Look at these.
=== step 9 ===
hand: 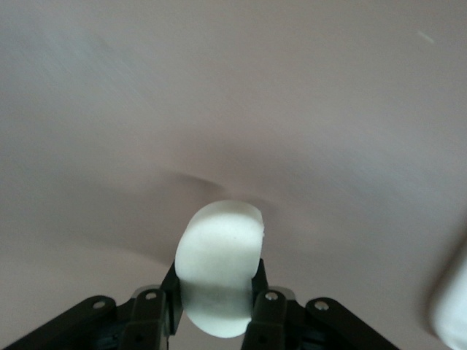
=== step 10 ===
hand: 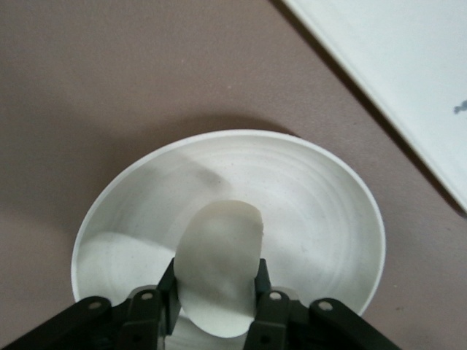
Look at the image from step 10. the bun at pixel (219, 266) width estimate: 3.7 cm
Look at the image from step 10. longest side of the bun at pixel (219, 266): 6.1 cm
